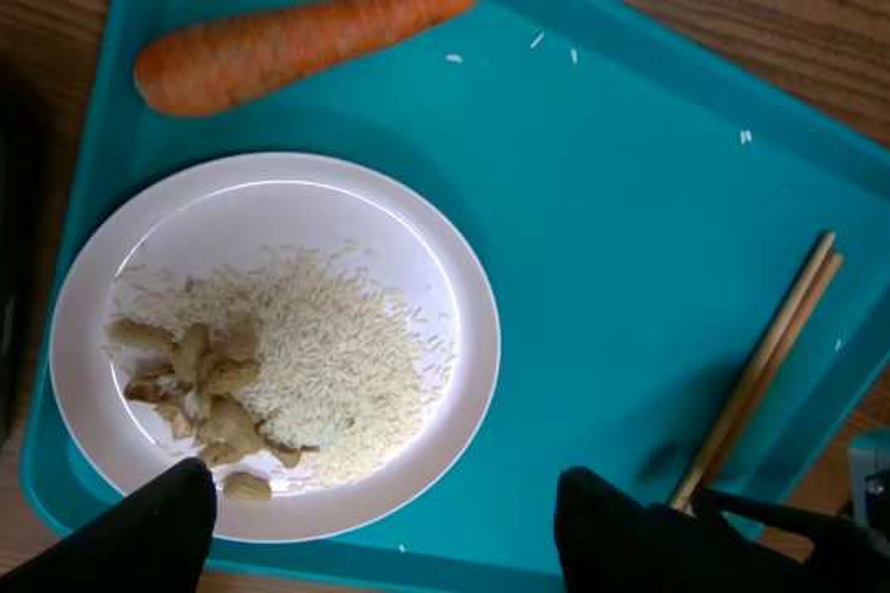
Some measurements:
<question>How far apart sideways are the gripper tips and the orange carrot, and in what direction (cm)?</question>
<answer>My estimate is 5.5 centimeters left.</answer>
<question>How big is the sideways gap from the hand to the plate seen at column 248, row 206, and which way (cm)?</question>
<answer>I'd say 5.5 centimeters left.</answer>
<question>What is the depth value of the orange carrot (cm)?</question>
<answer>I'd estimate 17.3 centimeters.</answer>
<question>camera view, up or down, to get the fingers pointed at the orange carrot</question>
<answer>Up, in the camera frame.</answer>
